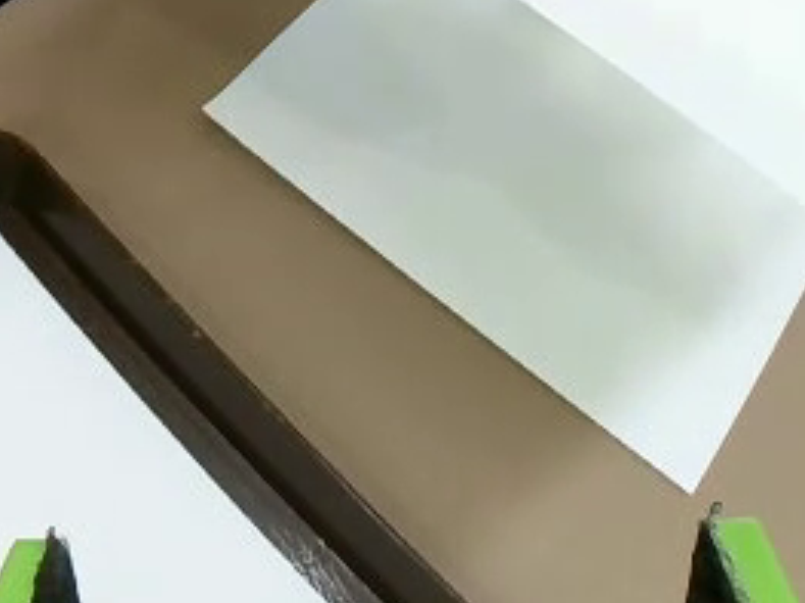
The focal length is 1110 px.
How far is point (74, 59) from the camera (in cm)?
52.8
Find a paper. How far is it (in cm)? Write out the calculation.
Position in the image: (598, 237)
Edge pixels: (303, 13), (763, 364)
Span in pixels = sqrt((763 - 303)**2 + (364 - 13)**2) = 579 px
Real span ~ 29.6 cm
Depth = focal length * real span / span in pixels = 1110 * 29.6 / 579 = 56.7 cm
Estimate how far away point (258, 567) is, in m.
0.442
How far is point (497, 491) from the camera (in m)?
0.481
